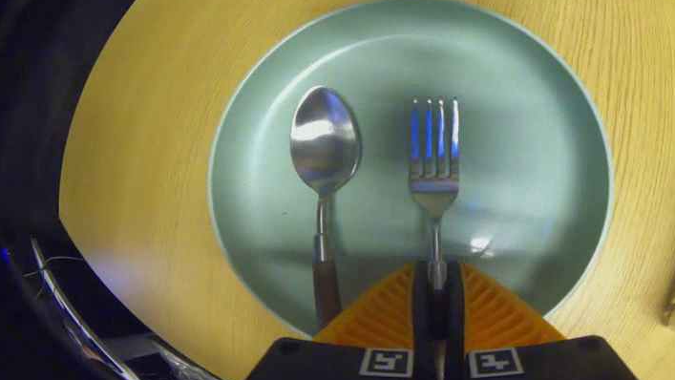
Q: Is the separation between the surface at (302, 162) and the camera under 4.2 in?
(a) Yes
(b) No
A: b
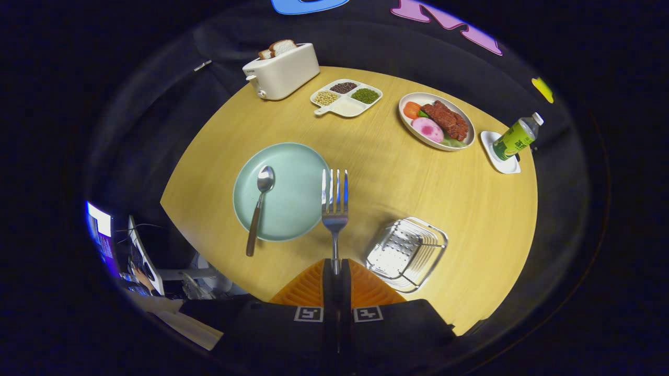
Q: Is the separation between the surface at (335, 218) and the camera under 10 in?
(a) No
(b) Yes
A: b
